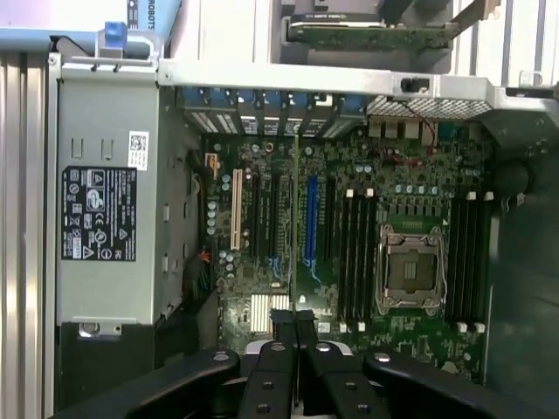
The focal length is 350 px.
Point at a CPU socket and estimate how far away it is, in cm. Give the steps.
Pixel: (410, 266)
Edge pixels: (409, 307), (412, 234)
Apparent size = sqrt((412 - 409)**2 + (307 - 234)**2) = 73 px
Physical size ~ 8.3 cm
Distance = focal length * physical size / apparent size = 350 * 8.3 / 73 = 39.8 cm
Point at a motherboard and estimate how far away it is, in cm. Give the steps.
Pixel: (360, 229)
Edge pixels: (207, 235), (485, 251)
Apparent size = sqrt((485 - 207)**2 + (251 - 235)**2) = 278 px
Physical size ~ 31.6 cm
Distance = focal length * physical size / apparent size = 350 * 31.6 / 278 = 39.8 cm
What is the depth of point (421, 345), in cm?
39.4
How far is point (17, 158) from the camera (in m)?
0.388
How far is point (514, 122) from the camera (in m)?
0.297
